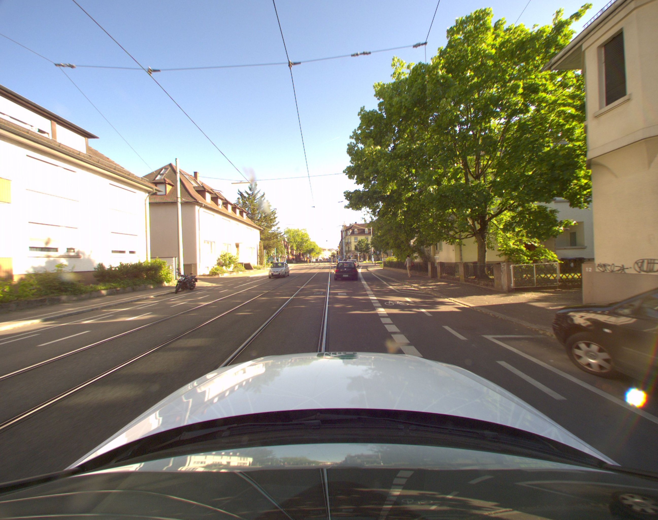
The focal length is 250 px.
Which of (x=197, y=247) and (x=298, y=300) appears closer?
(x=298, y=300)

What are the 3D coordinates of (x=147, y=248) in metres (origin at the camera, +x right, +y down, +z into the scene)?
(-13.65, -0.70, 18.09)

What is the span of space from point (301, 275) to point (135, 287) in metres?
12.6

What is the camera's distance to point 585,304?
3.30m

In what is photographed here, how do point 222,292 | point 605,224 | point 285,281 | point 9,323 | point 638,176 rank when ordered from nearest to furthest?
point 638,176
point 605,224
point 9,323
point 222,292
point 285,281

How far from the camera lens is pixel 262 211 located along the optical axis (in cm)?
4981

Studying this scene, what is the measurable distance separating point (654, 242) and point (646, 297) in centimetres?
454

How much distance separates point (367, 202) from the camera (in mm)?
12403

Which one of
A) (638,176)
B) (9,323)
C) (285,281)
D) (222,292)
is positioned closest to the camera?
(638,176)

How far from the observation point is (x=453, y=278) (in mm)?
14131

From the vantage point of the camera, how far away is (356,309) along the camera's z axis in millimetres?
7463

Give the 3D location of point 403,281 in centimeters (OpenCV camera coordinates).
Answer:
(445, 145, 1574)

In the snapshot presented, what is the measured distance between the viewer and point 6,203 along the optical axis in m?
9.69

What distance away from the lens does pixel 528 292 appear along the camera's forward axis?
30.9ft

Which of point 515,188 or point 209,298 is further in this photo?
point 209,298

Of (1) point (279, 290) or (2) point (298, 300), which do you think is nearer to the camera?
(2) point (298, 300)

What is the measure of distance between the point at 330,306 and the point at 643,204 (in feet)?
26.0

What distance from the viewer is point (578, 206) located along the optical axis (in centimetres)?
787

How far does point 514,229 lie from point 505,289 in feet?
8.46

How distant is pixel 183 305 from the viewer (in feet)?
31.1

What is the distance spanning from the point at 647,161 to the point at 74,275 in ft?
63.9

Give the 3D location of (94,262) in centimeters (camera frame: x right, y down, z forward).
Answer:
(-1358, 23, 1397)

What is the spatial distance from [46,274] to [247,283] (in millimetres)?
9424
